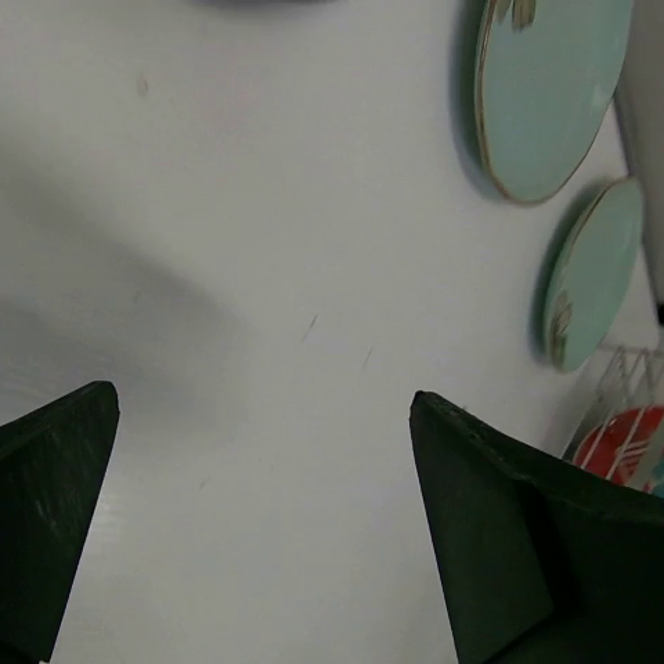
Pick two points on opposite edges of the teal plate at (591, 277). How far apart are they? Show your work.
Actual size ~ 19.0 cm
Edge pixels: (560, 369), (623, 180)
Size in pixels = sqrt((623 - 560)**2 + (369 - 180)**2) = 199 px
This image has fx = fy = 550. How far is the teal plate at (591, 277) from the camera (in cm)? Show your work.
Depth = focal length * actual size / size in pixels = 550 * 19.0 / 199 = 52.5 cm
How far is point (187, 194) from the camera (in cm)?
22.8
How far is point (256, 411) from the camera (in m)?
0.30
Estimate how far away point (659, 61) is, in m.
0.48
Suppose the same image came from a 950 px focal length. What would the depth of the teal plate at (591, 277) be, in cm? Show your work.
Depth = focal length * actual size / size in pixels = 950 * 19.0 / 199 = 90.7 cm
